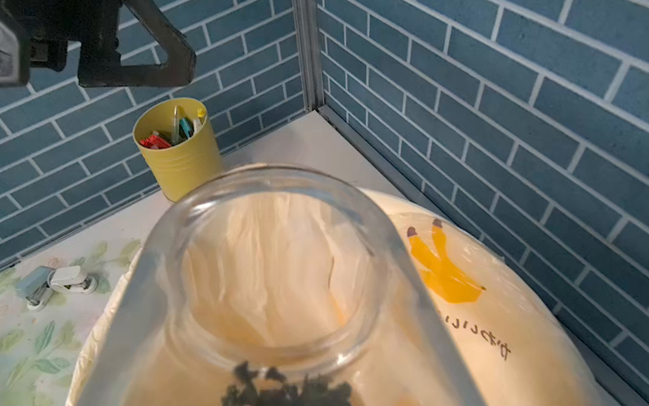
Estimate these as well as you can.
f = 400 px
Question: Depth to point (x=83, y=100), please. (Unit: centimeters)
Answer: 60.1

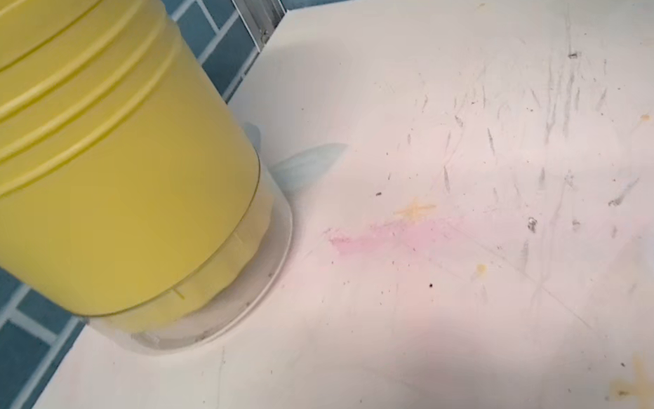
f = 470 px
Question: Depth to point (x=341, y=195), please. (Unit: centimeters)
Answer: 29.0

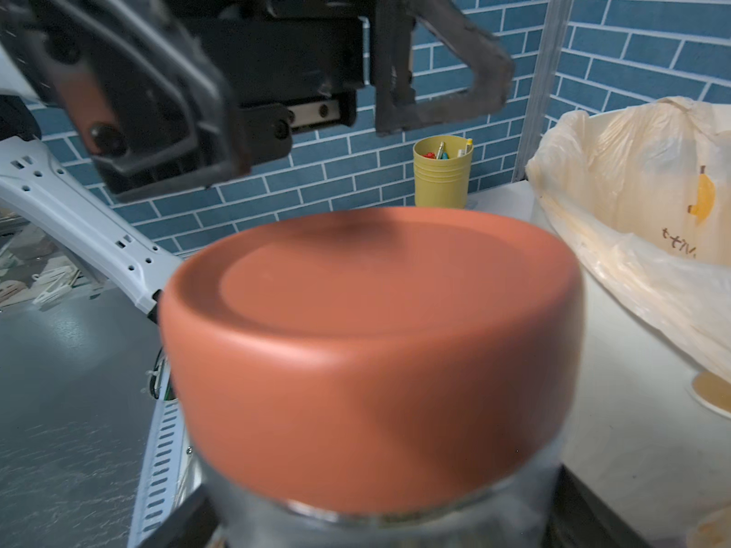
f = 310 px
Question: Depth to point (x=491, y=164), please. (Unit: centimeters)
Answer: 79.9

